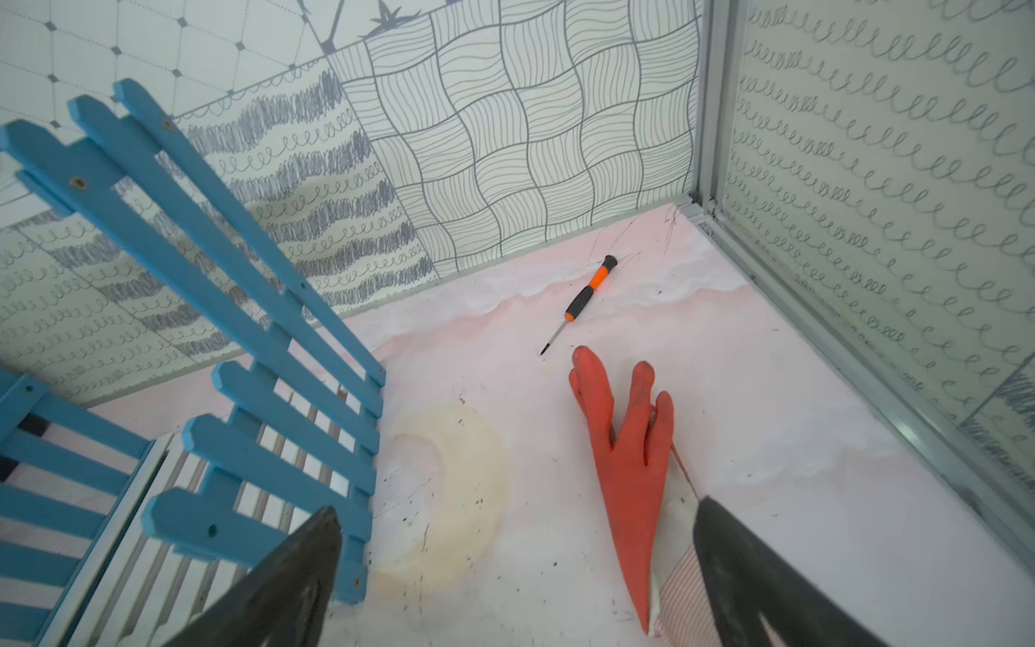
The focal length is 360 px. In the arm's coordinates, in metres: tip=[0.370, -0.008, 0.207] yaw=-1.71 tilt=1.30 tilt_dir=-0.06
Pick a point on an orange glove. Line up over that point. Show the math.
Orange glove: pixel (630, 459)
Going straight down, the gripper lands: below the image
Error right in the image ≈ 0.042 m
Error up in the image ≈ 0.092 m
Image right, in the arm's axes = (cos(yaw), sin(yaw)) = (cos(-1.71), sin(-1.71)) = (-0.139, -0.990)
Image up, in the arm's axes = (-sin(yaw), cos(yaw)) = (0.990, -0.139)
Move = error right × image right + error up × image up = 0.042 × (-0.139, -0.990) + 0.092 × (0.990, -0.139) = (0.085, -0.054) m
New position = tip + move = (0.370, -0.008) + (0.085, -0.054) = (0.455, -0.062) m
Distance to move = √(0.085² + (-0.054)²) = 0.101 m
Lined up before the move (within 0.02 m)? 0.101 ≥ 0.02, so no
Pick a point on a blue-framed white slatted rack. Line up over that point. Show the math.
Blue-framed white slatted rack: pixel (202, 517)
Going straight down, the gripper lands: below the image
Error right in the image ≈ -0.172 m
Error up in the image ≈ 0.032 m
Image right, in the arm's axes = (cos(yaw), sin(yaw)) = (cos(-1.71), sin(-1.71)) = (-0.139, -0.990)
Image up, in the arm's axes = (-sin(yaw), cos(yaw)) = (0.990, -0.139)
Move = error right × image right + error up × image up = -0.172 × (-0.139, -0.990) + 0.032 × (0.990, -0.139) = (0.056, 0.166) m
New position = tip + move = (0.370, -0.008) + (0.056, 0.166) = (0.426, 0.158) m
Distance to move = √(0.056² + 0.166²) = 0.175 m
Lined up before the move (within 0.02 m)? 0.175 ≥ 0.02, so no
